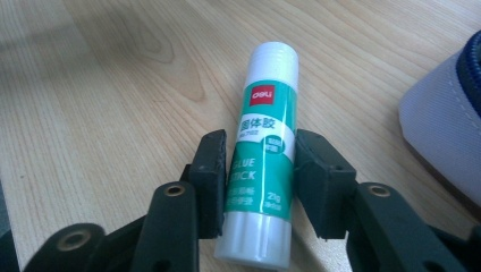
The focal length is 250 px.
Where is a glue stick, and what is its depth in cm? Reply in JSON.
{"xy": [253, 245], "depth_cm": 6.9}
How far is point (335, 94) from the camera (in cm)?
13.3
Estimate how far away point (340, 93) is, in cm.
13.4
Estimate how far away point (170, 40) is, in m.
0.160
